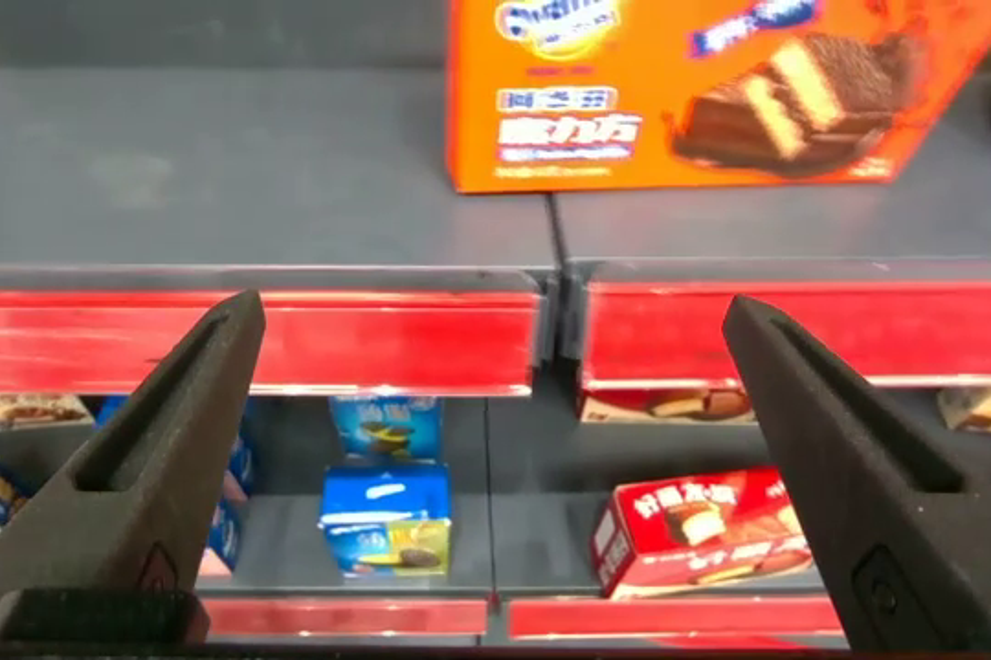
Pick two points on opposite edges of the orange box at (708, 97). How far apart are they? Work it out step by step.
Physical span ≈ 17.8 cm
Edges: (448, 97), (955, 97)
Span in the image = 955 − 448 = 507 px
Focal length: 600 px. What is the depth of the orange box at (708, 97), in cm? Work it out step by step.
Distance from the camera = focal length × physical span ÷ span in the image = 600 × 17.8 ÷ 507 = 21.1 cm
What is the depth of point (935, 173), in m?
0.24
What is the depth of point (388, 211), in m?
0.23
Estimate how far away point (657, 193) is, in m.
0.23
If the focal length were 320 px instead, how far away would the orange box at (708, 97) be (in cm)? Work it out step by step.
Distance from the camera = focal length × physical span ÷ span in the image = 320 × 17.8 ÷ 507 = 11.2 cm
